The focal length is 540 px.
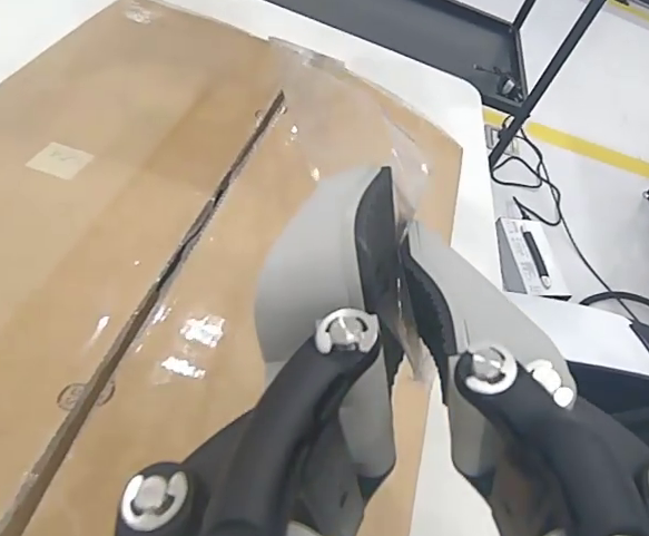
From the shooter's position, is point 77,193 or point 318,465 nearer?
point 318,465

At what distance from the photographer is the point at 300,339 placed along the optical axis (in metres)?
0.11

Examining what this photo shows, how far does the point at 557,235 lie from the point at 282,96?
131.6 cm

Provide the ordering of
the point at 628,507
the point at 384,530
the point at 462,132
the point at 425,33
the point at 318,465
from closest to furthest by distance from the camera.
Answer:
the point at 628,507 → the point at 318,465 → the point at 384,530 → the point at 462,132 → the point at 425,33

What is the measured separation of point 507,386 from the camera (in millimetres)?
83

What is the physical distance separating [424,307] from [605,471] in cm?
5.1

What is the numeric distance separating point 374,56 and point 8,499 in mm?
641

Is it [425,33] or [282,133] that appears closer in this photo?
[282,133]

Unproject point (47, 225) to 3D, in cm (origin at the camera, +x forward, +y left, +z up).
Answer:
(23.3, 10.9, 1.7)

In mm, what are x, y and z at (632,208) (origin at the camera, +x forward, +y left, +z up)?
(1604, -1013, 188)

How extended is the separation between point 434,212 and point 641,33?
2.95 meters

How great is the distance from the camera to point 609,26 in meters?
2.42

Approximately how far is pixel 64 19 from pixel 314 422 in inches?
23.80

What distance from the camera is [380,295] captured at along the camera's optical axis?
0.11 m

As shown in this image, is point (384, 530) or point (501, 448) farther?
point (384, 530)

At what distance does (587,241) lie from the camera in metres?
1.47

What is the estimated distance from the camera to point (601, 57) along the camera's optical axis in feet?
7.17

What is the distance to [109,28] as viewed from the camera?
0.32 meters

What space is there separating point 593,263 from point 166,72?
1.41m

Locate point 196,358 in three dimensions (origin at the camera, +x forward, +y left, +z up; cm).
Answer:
(21.6, 4.7, -3.3)

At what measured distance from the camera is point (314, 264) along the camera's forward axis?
10.9 centimetres

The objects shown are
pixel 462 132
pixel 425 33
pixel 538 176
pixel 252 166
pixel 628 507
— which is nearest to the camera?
pixel 628 507

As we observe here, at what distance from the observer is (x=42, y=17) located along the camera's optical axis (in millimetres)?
554
